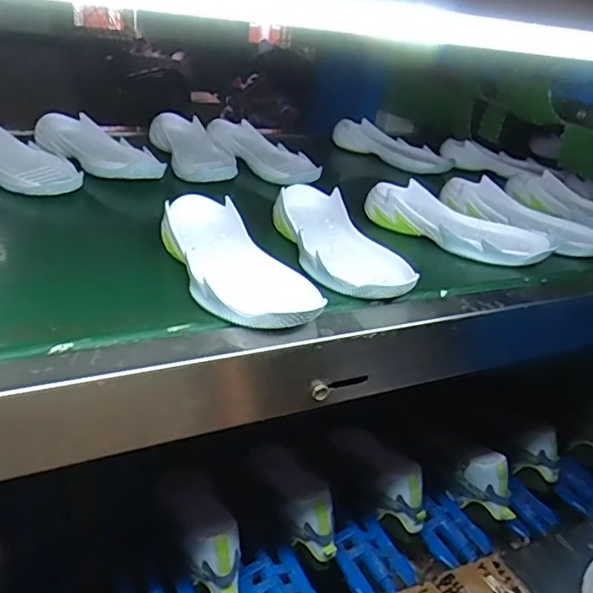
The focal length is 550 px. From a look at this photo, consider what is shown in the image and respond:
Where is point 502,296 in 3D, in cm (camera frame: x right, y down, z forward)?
(21.8, 0.0, 58.6)

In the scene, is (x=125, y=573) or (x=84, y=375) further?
(x=125, y=573)

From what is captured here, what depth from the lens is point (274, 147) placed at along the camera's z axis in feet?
3.046

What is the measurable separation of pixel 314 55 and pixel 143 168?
0.841m

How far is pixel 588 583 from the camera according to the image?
0.708 meters

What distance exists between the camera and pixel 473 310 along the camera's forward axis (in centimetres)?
55.1

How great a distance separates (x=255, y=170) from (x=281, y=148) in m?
0.097

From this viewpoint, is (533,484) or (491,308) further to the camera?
(533,484)

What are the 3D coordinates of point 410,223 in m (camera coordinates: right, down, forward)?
(0.146, -0.094, 0.711)

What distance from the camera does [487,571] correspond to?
0.732m

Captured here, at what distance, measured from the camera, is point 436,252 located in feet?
2.316

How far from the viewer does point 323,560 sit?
72.3 centimetres

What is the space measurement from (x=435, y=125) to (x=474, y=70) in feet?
0.573

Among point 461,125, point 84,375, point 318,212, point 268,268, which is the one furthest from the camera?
point 461,125

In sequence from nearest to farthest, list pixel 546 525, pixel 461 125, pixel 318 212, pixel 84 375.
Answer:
pixel 84 375
pixel 318 212
pixel 546 525
pixel 461 125

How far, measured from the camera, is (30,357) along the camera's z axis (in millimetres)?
409

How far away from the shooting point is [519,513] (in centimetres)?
85.3

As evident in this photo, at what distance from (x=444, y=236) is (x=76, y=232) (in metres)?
0.431

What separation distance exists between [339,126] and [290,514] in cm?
72.8

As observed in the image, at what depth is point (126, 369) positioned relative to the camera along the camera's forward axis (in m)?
0.407

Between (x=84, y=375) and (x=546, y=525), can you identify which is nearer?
(x=84, y=375)

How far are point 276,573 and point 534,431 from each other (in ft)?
1.587

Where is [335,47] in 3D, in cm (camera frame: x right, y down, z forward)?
(9.3, -59.5, 132.2)
